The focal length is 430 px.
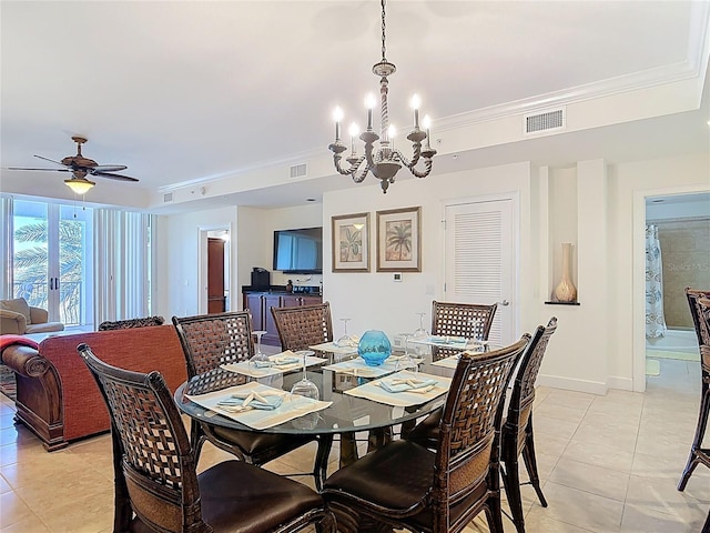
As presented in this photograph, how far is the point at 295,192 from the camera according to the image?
6.43m

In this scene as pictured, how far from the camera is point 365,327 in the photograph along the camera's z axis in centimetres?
601

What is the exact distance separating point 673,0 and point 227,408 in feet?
10.3

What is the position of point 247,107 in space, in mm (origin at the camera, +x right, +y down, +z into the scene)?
(-992, -1475, 3945)

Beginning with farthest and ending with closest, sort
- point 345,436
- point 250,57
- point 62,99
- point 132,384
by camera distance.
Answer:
point 62,99 > point 250,57 > point 345,436 > point 132,384

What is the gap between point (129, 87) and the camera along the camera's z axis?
3533 mm

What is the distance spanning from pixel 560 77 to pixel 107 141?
485 centimetres

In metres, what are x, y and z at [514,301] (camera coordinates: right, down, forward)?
(1.77, 0.39, 4.74)

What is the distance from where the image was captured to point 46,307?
7.48m

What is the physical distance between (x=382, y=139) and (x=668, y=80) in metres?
2.28

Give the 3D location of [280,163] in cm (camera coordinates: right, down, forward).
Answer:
(-103, -141, 586)

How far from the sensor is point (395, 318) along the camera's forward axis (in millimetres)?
5727

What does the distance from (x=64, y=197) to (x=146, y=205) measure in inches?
53.3

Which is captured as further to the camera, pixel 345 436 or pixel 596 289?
pixel 596 289

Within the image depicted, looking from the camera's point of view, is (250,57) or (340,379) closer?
(340,379)

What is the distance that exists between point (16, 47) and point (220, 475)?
10.4 ft

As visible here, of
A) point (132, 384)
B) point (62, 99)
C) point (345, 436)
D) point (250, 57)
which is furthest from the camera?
point (62, 99)

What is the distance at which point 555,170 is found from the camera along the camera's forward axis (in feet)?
16.2

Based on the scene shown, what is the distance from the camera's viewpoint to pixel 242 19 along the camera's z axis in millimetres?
2545

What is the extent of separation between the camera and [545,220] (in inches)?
192

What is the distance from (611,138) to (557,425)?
2565 mm

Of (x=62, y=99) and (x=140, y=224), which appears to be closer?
(x=62, y=99)

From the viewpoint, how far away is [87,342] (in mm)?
3143
